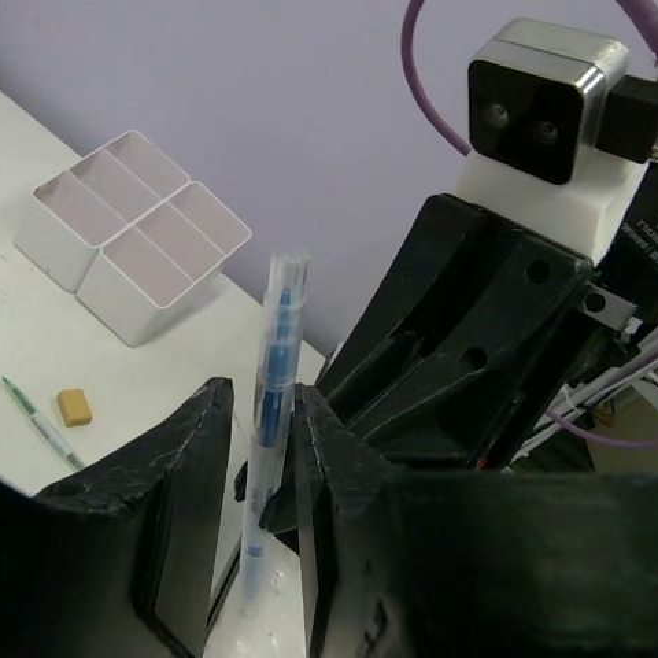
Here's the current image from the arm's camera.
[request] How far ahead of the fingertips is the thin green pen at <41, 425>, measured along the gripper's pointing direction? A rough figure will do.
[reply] 15 cm.
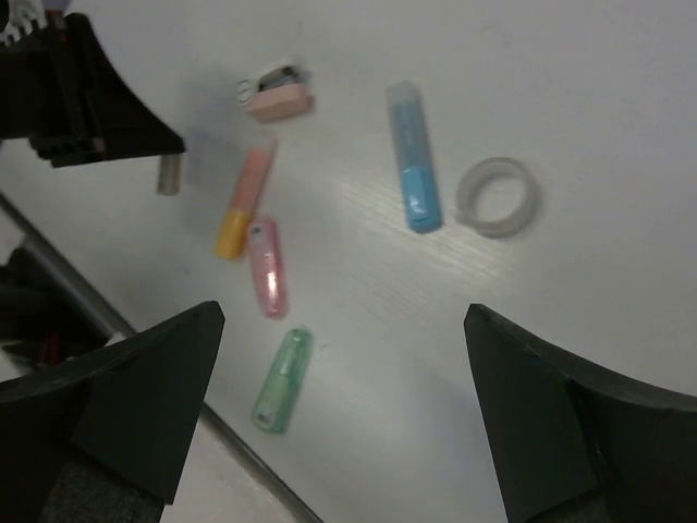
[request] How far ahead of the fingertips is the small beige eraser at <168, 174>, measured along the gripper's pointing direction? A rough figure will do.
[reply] 23 cm.
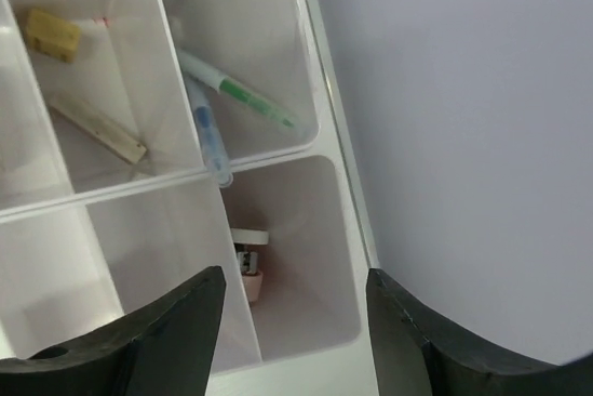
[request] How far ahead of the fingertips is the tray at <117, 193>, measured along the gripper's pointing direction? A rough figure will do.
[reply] 4 cm.
